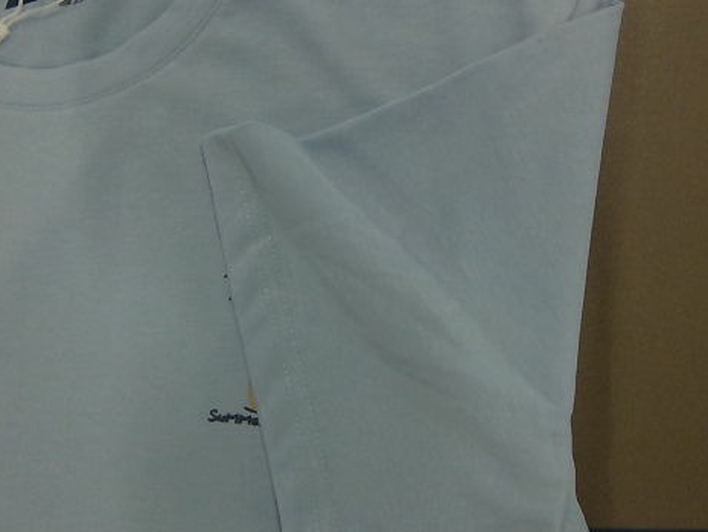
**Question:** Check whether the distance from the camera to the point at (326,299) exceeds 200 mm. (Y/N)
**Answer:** Y.

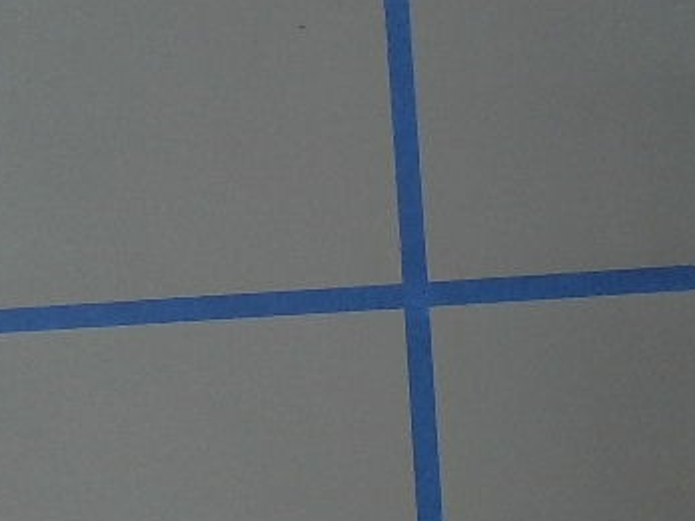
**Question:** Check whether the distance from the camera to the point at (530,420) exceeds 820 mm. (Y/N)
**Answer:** N.

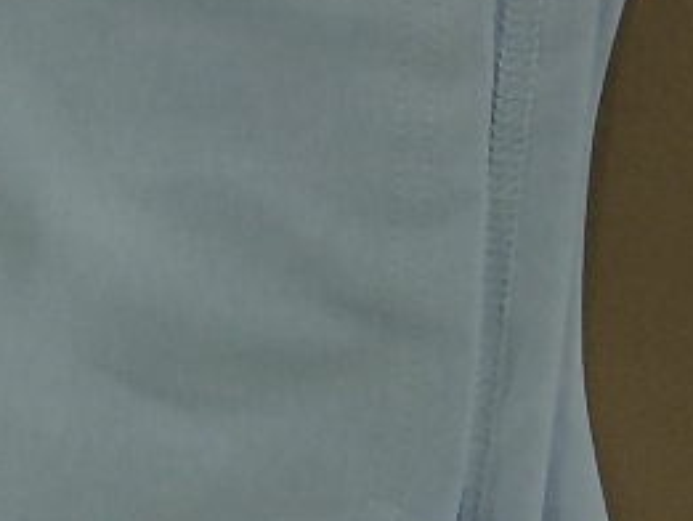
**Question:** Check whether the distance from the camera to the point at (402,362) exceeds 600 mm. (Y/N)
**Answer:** N.

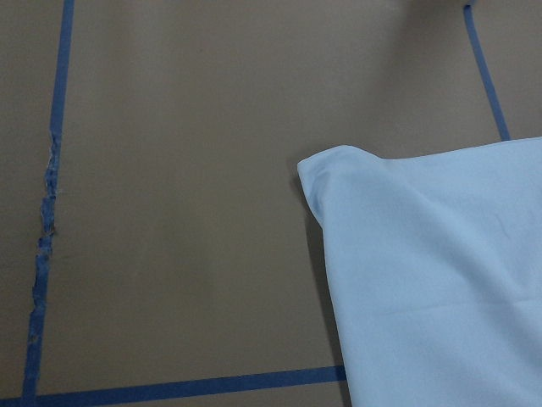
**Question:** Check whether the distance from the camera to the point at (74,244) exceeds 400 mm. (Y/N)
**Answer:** N.

